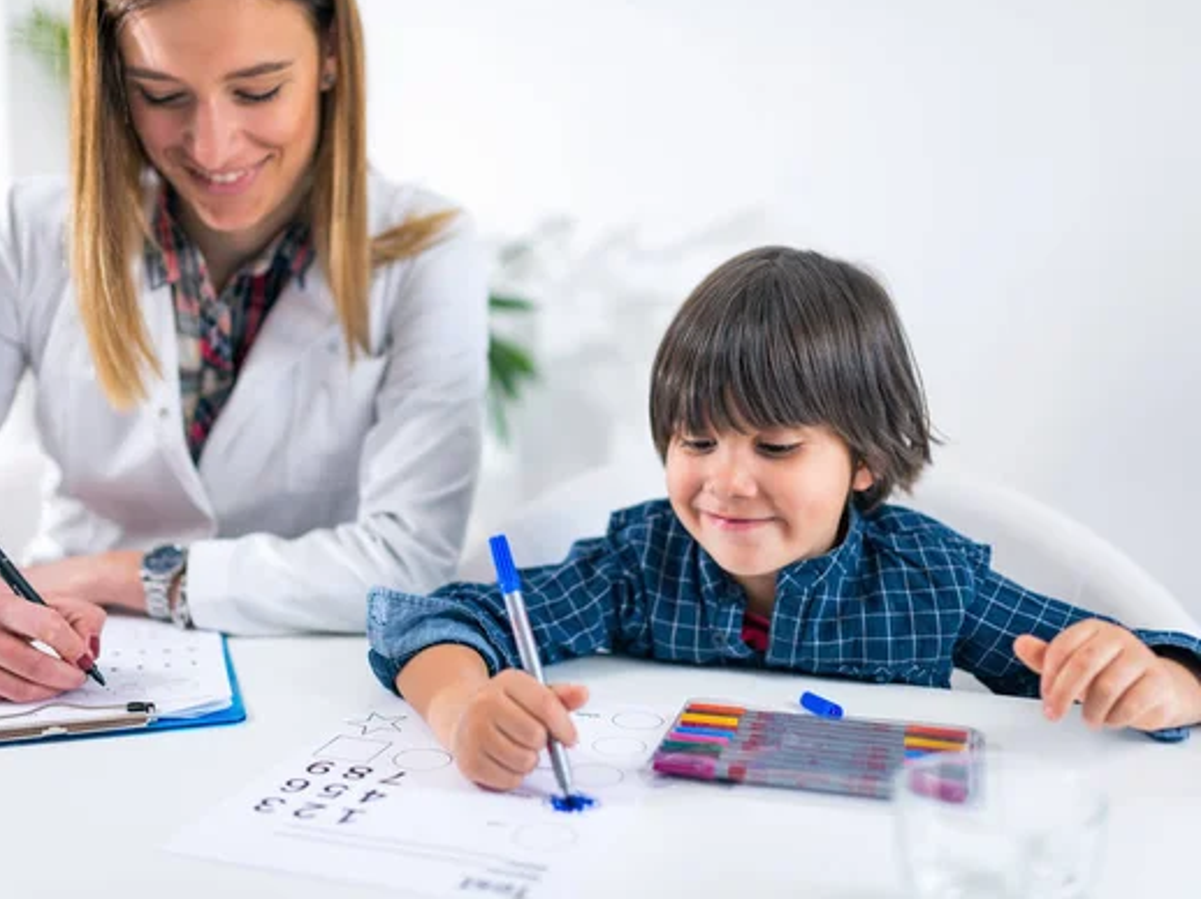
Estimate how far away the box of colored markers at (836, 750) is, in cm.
85.4
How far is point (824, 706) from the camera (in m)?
0.95
